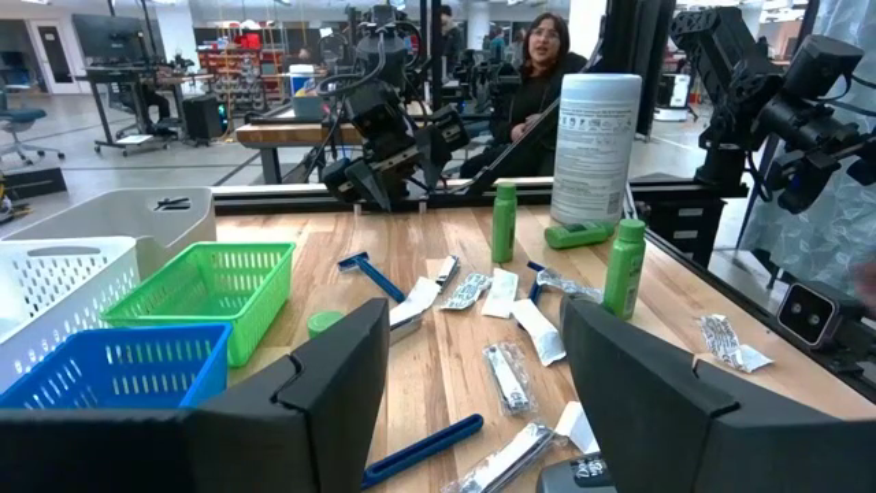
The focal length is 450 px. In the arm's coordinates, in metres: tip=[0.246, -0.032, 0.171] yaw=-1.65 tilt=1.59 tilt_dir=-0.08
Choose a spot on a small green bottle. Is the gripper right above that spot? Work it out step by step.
Small green bottle: at (627, 248)
Where the gripper would land: below the picture
Offset right in the picture ~ 0.156 m
Offset up in the picture ~ 0.283 m
Picture right, in the arm's axes = (cos(yaw), sin(yaw)) = (cos(-1.65), sin(-1.65)) = (-0.079, -0.997)
Picture up, in the arm's axes = (-sin(yaw), cos(yaw)) = (0.997, -0.079)
Move = offset right * picture right + offset up * picture up = 0.156 * (-0.079, -0.997) + 0.283 * (0.997, -0.079) = (0.270, -0.178) m
New position = tip + move = (0.246, -0.032) + (0.270, -0.178) = (0.516, -0.210) m
Length of the move = sqrt(0.270**2 + (-0.178)**2) = 0.323 m
Lined up (within 0.02 m)? 0.323 >= 0.02, so no
